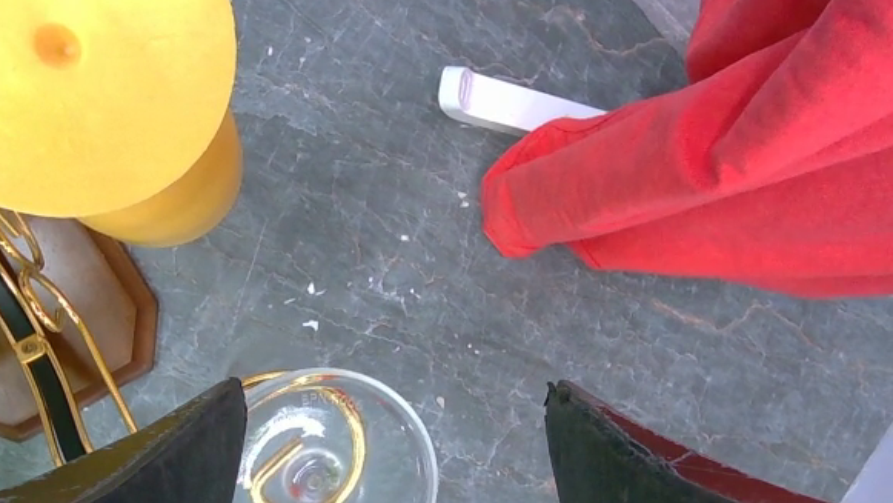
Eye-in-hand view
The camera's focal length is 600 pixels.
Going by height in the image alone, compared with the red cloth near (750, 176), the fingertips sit lower.
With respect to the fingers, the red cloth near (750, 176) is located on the right.
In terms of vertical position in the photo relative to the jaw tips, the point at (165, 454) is further down.
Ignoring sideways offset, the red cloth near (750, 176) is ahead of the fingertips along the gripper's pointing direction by 8 centimeters.
